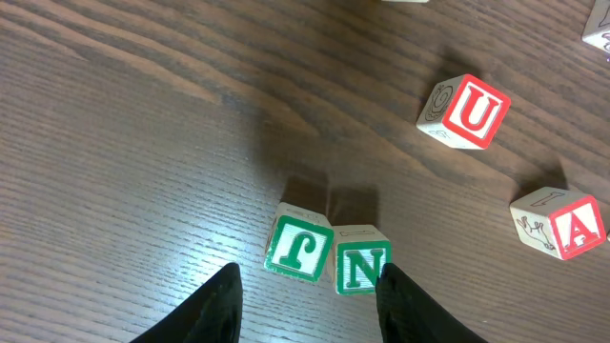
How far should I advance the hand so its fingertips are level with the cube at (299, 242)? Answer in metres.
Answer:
0.055 metres
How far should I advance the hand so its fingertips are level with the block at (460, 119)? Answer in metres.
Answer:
0.086 metres
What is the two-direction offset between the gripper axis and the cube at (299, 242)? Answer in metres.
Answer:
left 0.003 metres and down 0.029 metres
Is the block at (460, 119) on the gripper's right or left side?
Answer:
right
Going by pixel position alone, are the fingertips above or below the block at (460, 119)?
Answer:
below
